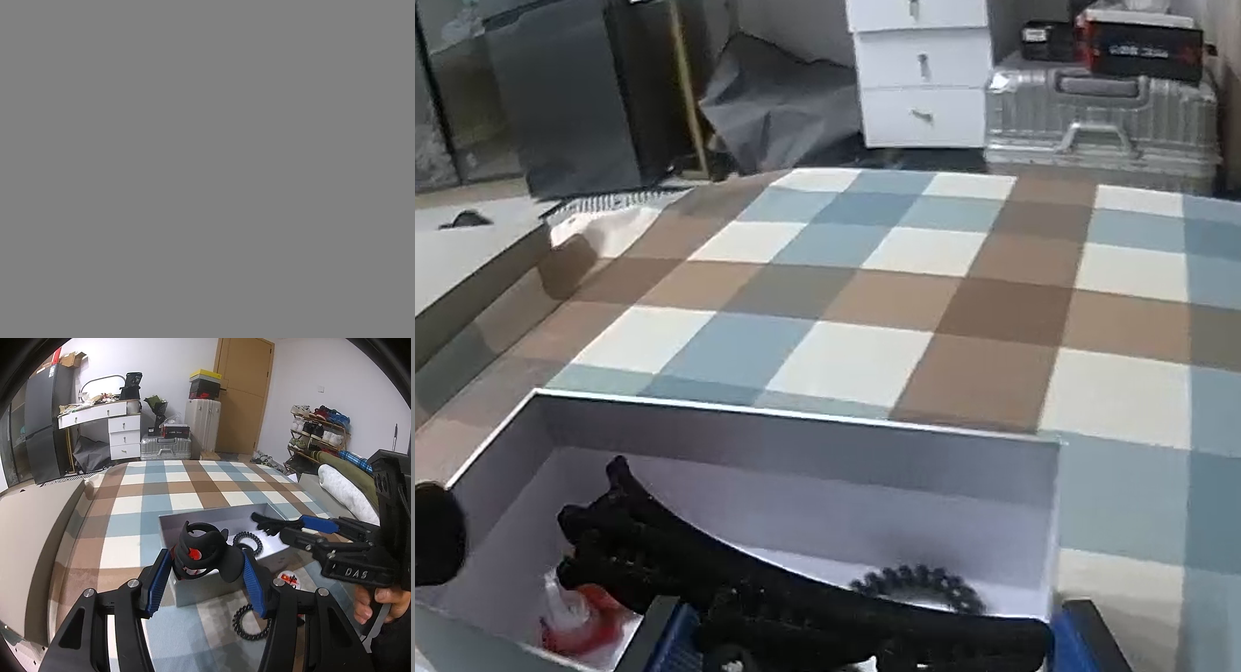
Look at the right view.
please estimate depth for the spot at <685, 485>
0.8ft.
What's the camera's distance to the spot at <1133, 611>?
0.7ft.
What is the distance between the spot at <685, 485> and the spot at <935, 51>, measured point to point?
5.2ft.
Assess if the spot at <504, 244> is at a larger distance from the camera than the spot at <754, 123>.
No.
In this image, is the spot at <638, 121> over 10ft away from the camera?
No.
